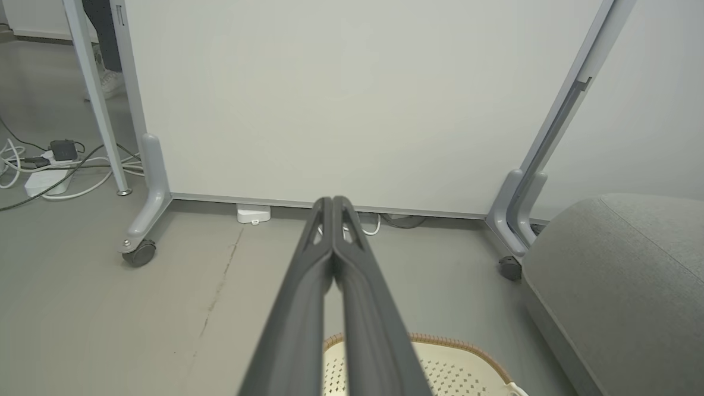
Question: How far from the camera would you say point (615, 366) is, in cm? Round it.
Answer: 44 centimetres.

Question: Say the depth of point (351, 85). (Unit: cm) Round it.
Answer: 65 centimetres.

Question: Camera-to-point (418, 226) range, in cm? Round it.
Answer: 94 centimetres.

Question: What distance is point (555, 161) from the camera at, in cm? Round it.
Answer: 82 centimetres.

